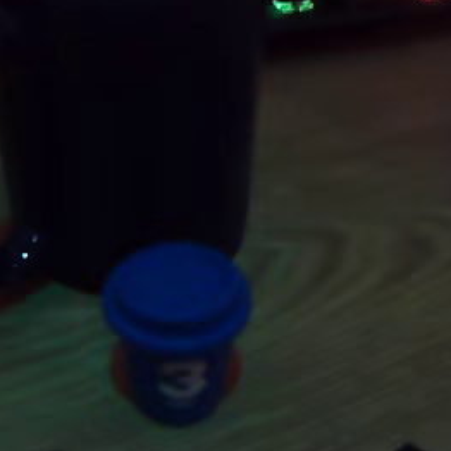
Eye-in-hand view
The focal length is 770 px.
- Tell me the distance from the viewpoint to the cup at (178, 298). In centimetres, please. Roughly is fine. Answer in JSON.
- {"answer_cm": 18}
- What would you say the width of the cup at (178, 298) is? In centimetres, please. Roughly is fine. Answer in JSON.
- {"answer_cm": 3}
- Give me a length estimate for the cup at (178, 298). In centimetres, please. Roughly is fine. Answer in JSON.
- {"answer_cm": 5}
